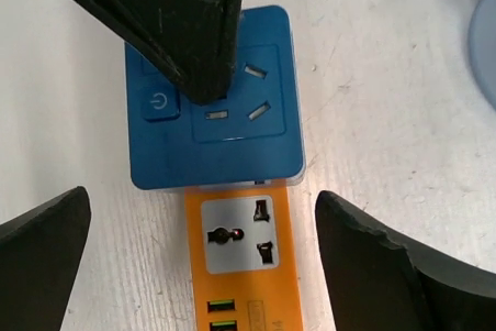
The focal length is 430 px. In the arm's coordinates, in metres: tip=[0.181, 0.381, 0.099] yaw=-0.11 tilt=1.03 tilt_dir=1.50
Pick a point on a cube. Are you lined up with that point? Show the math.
Cube: at (209, 134)
Going straight down, the gripper lands at: (212, 204)
Gap right in the picture ~ 0.004 m
Gap up in the picture ~ 0.022 m
Picture right, in the arm's axes = (cos(yaw), sin(yaw)) = (cos(-0.11), sin(-0.11)) = (0.994, -0.110)
Picture up, in the arm's axes = (-sin(yaw), cos(yaw)) = (0.110, 0.994)
Move = gap right * picture right + gap up * picture up = 0.004 * (0.994, -0.110) + 0.022 * (0.110, 0.994) = (0.006, 0.021) m
Goal = tip + move = (0.181, 0.381) + (0.006, 0.021) = (0.187, 0.402) m
Distance to move = sqrt(0.006**2 + 0.021**2) = 0.022 m
Lined up (within 0.02 m)? 0.022 >= 0.02, so no
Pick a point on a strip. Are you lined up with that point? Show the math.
Strip: at (248, 322)
Going straight down, the gripper lands at: (212, 204)
Gap right in the picture ~ 0.017 m
Gap up in the picture ~ -0.053 m
Picture right, in the arm's axes = (cos(yaw), sin(yaw)) = (cos(-0.11), sin(-0.11)) = (0.994, -0.110)
Picture up, in the arm's axes = (-sin(yaw), cos(yaw)) = (0.110, 0.994)
Move = gap right * picture right + gap up * picture up = 0.017 * (0.994, -0.110) + (-0.053) * (0.110, 0.994) = (0.011, -0.055) m
Goal = tip + move = (0.181, 0.381) + (0.011, -0.055) = (0.192, 0.326) m
Distance to move = sqrt(0.011**2 + (-0.055)**2) = 0.056 m
Lined up (within 0.02 m)? 0.056 >= 0.02, so no
